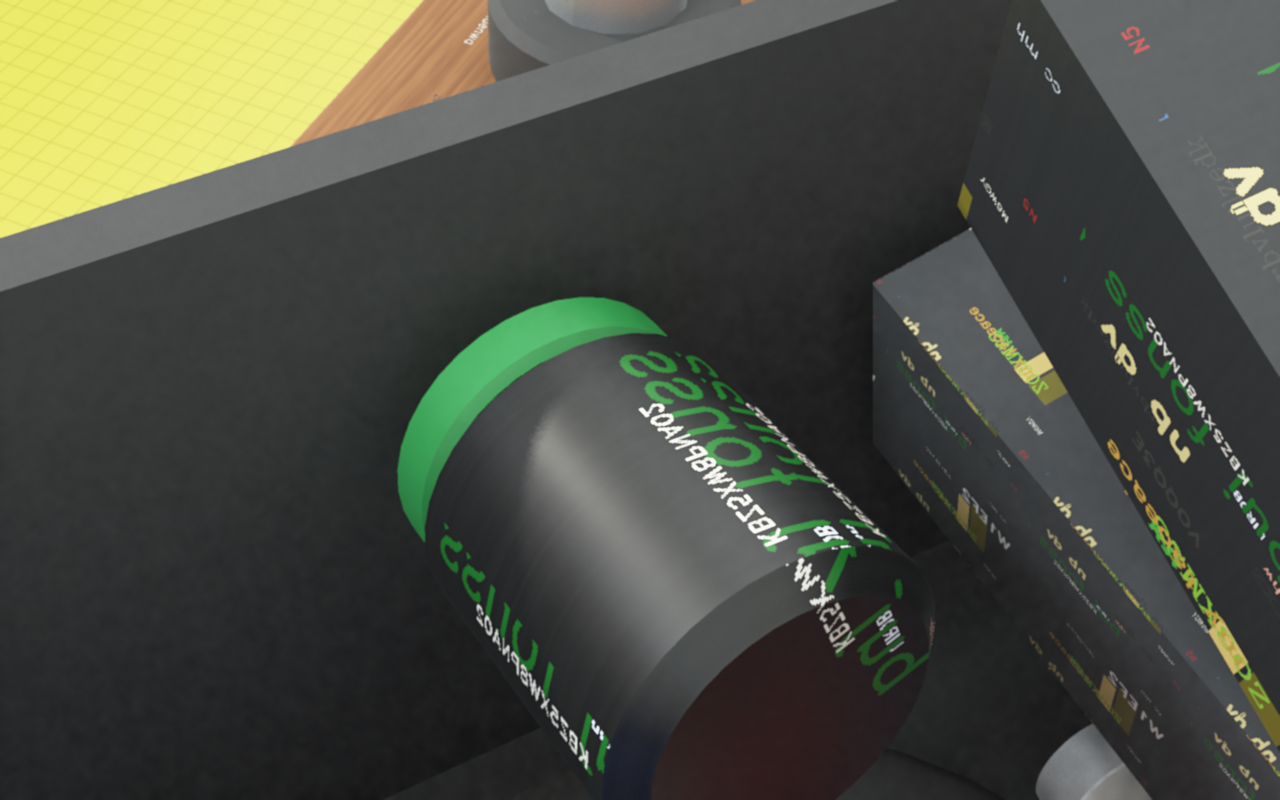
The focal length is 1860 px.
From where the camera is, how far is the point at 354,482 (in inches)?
15.94

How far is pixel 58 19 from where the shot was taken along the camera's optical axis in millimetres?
2198

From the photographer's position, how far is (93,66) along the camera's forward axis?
84.32 inches

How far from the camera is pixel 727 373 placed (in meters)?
0.449

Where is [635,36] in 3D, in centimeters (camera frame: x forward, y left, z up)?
(68.3, 0.2, 13.3)

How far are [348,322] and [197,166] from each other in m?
1.732

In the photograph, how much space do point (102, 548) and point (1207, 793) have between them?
0.766 ft

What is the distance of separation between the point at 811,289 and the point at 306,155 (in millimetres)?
142

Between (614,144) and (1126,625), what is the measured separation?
0.144m

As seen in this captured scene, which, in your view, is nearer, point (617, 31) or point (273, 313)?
point (273, 313)

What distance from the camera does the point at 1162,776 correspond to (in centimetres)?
40.7

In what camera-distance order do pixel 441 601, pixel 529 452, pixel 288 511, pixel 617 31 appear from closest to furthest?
pixel 529 452 → pixel 288 511 → pixel 441 601 → pixel 617 31

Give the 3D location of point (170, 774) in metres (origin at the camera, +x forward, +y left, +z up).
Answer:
(0.443, 0.112, -0.089)

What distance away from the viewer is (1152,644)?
0.374 meters

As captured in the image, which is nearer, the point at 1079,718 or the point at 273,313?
the point at 273,313

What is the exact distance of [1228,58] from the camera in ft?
0.958

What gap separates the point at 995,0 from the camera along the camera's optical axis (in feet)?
1.332
